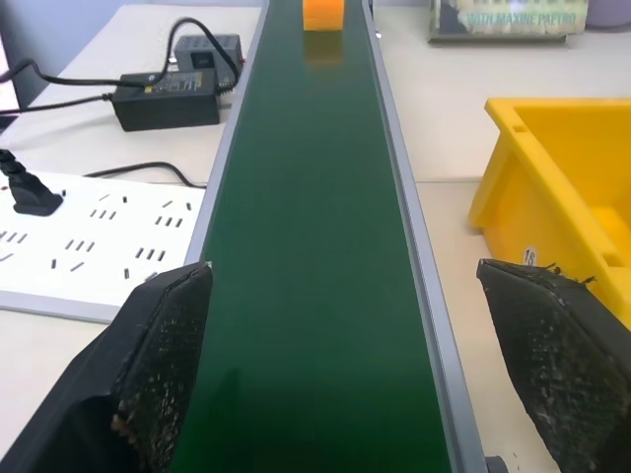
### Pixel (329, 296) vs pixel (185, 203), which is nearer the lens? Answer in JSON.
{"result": "pixel (329, 296)"}

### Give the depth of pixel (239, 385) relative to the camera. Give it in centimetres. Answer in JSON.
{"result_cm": 11.3}

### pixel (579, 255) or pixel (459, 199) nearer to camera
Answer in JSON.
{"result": "pixel (579, 255)"}

